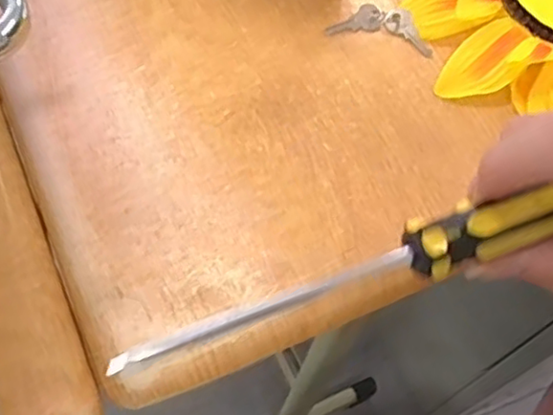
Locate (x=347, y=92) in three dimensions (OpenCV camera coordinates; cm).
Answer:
(3.8, -6.1, 34.4)

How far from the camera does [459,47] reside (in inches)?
13.91

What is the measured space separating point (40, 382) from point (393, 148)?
19.4 cm

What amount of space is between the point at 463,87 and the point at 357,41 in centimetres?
6.3

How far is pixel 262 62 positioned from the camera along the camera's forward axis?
34.8 cm

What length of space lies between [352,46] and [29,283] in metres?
0.21

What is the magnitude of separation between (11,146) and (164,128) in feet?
0.24

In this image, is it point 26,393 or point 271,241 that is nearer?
point 26,393

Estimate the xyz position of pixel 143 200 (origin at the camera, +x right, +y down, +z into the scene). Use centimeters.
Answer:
(-6.1, -0.3, 30.1)

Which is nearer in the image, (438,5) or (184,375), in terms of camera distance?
(184,375)

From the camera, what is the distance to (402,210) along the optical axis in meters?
0.31

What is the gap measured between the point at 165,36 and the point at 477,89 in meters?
0.17

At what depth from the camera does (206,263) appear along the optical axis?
0.29m

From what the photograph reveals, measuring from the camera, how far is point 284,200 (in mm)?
309

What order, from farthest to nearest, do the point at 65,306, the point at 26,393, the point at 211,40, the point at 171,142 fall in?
the point at 211,40 → the point at 171,142 → the point at 65,306 → the point at 26,393

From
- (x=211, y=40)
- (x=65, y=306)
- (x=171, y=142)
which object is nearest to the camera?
(x=65, y=306)

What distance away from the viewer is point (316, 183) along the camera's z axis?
0.32m

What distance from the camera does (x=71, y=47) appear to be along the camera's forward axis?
0.34 meters

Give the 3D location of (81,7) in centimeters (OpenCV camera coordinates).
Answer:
(-10.3, -10.6, 35.2)

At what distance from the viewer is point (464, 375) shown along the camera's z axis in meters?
0.93

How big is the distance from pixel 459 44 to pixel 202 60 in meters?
0.14

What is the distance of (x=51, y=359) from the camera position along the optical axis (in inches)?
10.45

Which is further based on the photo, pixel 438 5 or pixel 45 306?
pixel 438 5
